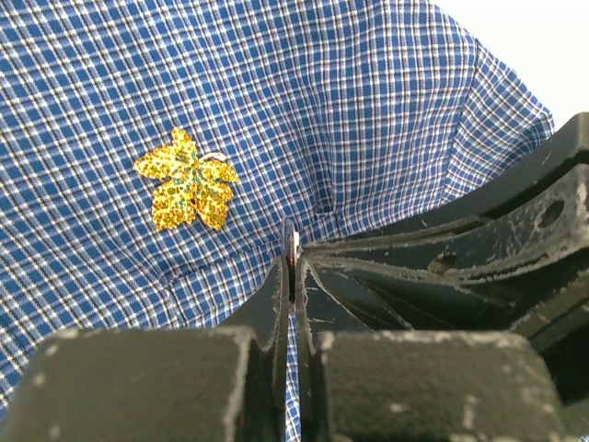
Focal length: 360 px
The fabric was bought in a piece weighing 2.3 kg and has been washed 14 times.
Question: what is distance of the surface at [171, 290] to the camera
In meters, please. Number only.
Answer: 0.148

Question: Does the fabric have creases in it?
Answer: Yes, the fabric is creased and folded in places.

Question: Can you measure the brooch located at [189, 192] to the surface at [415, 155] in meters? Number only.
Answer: 0.114

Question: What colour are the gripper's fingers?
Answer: Black

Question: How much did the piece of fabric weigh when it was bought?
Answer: 2.3 kg

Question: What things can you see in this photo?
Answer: A leaf-shaped ornament, checked cloth and a gripper

